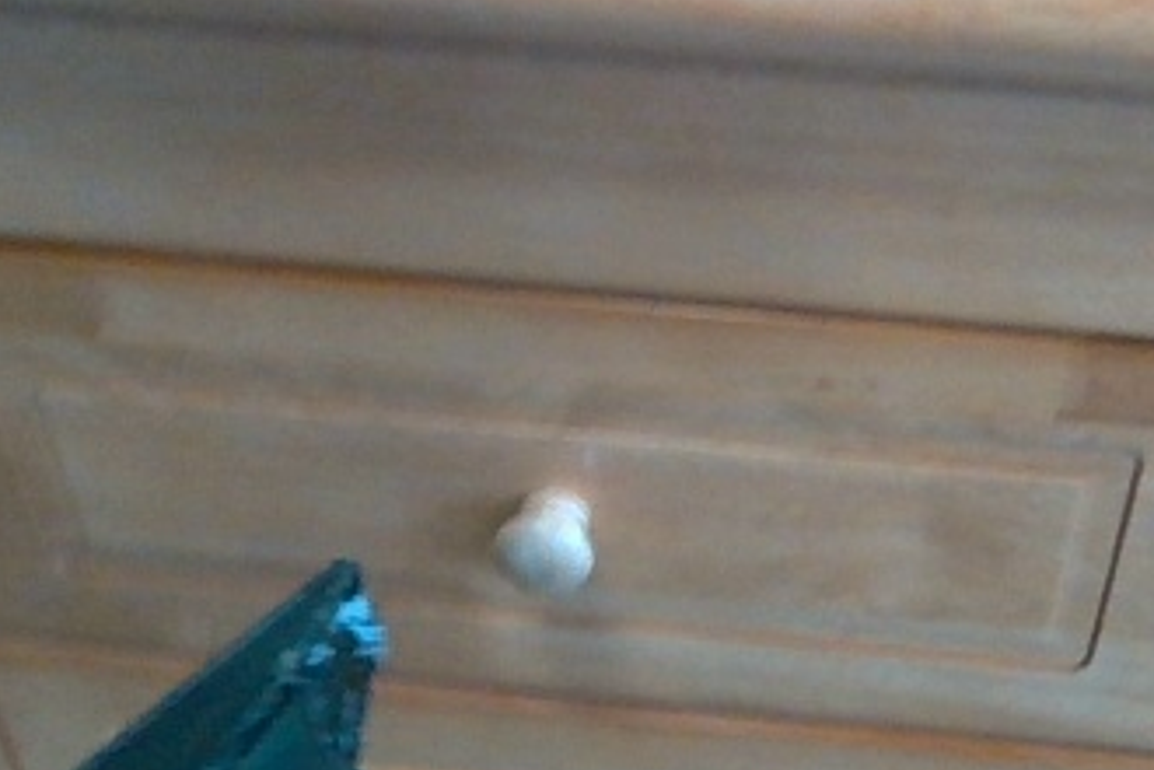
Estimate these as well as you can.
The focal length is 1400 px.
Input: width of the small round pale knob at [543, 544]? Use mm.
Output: 23 millimetres
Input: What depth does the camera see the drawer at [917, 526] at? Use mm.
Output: 356 millimetres
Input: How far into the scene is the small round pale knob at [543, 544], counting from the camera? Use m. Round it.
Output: 0.35 metres
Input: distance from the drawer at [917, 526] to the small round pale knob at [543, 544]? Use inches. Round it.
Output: 4 inches
